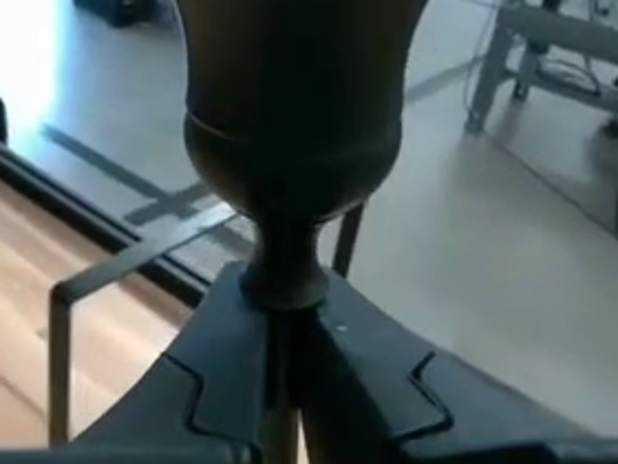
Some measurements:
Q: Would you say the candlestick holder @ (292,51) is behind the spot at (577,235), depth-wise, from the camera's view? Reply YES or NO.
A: NO
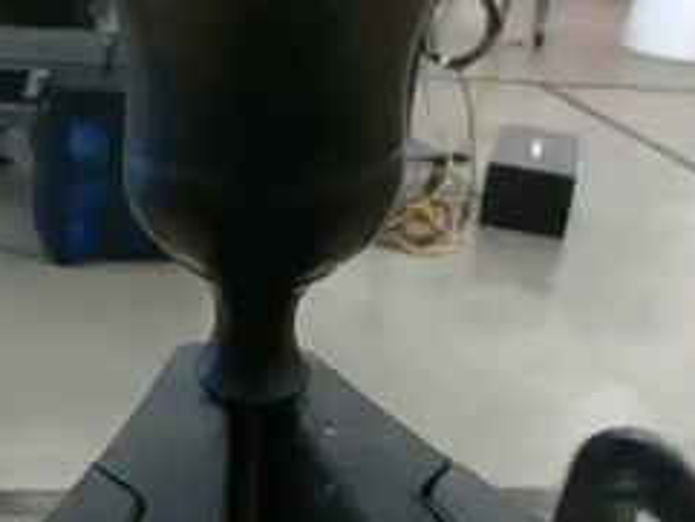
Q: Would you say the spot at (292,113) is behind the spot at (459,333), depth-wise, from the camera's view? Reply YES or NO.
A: NO
